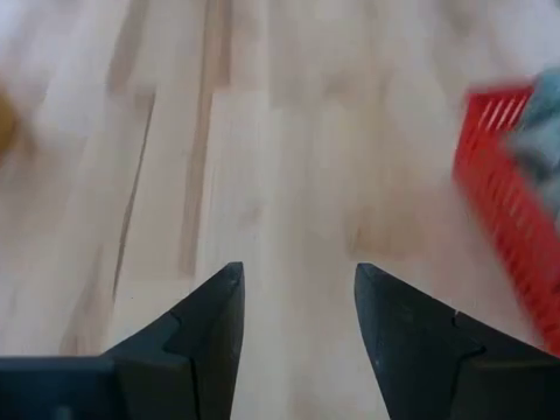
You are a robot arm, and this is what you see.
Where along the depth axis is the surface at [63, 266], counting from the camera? approx. 213 millimeters
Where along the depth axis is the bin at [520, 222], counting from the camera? approx. 192 millimeters
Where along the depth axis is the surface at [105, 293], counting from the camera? approx. 205 millimeters
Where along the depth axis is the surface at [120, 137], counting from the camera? approx. 265 millimeters
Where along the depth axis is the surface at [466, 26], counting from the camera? approx. 339 millimeters
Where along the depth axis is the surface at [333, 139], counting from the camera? approx. 267 millimeters
